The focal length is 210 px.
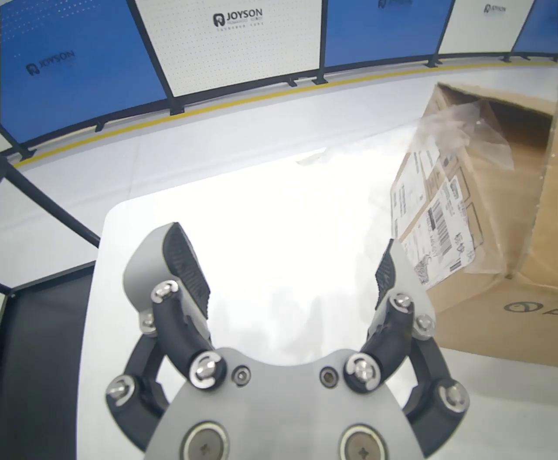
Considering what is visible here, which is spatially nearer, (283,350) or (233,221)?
(283,350)

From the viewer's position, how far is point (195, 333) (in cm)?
7.6

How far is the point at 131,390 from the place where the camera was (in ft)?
0.21

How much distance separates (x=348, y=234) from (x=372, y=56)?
8.702ft

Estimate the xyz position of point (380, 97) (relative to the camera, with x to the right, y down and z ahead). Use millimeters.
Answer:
(880, -1223, 1868)

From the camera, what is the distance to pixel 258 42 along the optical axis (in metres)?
1.72

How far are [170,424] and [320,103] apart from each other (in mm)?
2205

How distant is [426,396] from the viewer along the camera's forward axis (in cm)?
6.6

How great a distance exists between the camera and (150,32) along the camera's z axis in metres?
1.45

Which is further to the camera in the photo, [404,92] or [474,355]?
[404,92]

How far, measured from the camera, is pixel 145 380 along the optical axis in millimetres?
70

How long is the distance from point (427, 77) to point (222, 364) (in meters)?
3.07

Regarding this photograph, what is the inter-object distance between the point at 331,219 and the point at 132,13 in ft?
7.11

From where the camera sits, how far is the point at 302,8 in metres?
1.61

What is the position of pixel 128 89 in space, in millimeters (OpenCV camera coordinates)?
(-1339, -1201, 1683)

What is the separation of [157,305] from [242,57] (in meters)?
2.32

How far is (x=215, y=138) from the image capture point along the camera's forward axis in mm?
1648

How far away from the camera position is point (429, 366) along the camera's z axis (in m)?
0.07

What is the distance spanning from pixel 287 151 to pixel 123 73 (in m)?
1.52

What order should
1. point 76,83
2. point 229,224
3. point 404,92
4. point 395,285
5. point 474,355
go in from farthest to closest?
point 404,92, point 76,83, point 229,224, point 474,355, point 395,285

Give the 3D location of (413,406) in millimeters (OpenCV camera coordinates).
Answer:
(44, 60, 66)

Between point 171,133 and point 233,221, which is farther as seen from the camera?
point 171,133

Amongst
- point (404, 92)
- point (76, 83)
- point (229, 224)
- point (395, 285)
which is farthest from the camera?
point (404, 92)
